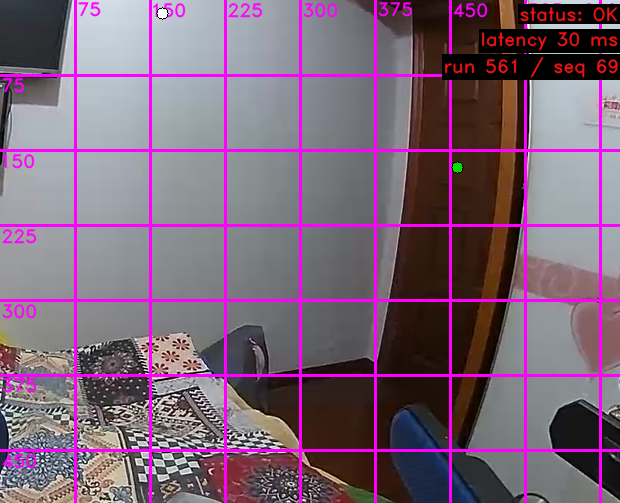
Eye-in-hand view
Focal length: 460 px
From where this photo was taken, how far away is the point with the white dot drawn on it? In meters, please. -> 1.50m
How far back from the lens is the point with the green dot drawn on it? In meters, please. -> 2.09m
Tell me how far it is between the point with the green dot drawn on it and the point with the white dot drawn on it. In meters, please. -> 1.45m
